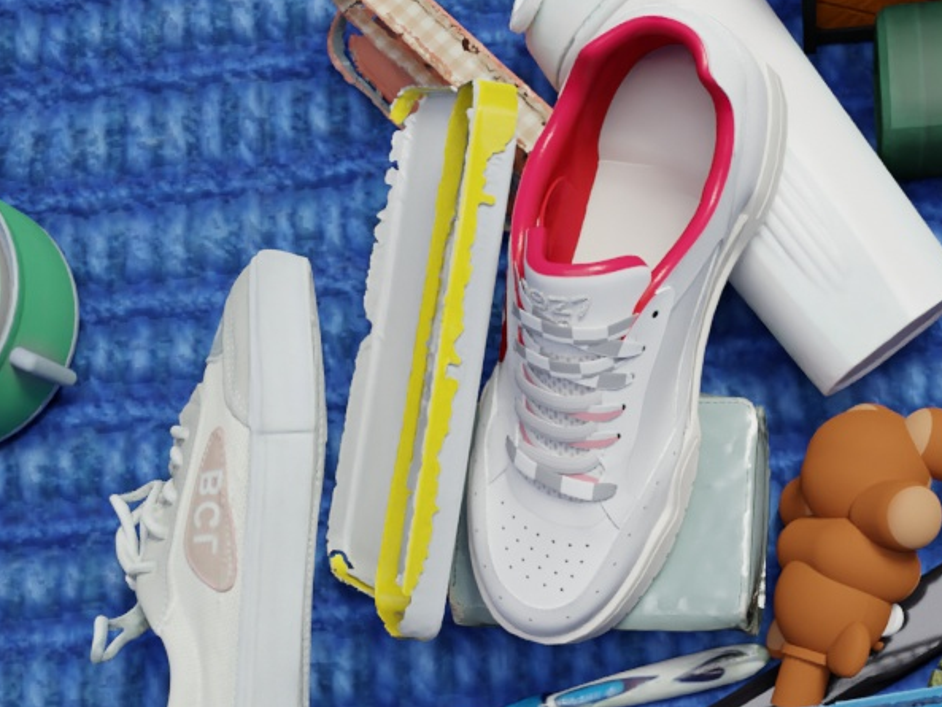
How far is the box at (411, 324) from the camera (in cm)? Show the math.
Edge pixels: (474, 80), (386, 628)
Real size across the view ≈ 21.8 cm
Size in pixels = √((474 − 386)² + (628 − 80)²) = 555 px
Focal length ≈ 1460 px
Depth = focal length × real size ÷ size in pixels = 1460 × 21.8 ÷ 555 = 57.3 cm
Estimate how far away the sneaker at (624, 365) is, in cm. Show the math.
Edge pixels: (688, 23), (523, 639)
Real size across the view ≈ 22.6 cm
Size in pixels = √((688 − 523)² + (639 − 23)²) = 638 px
Depth = focal length × real size ÷ size in pixels = 1460 × 22.6 ÷ 638 = 51.7 cm
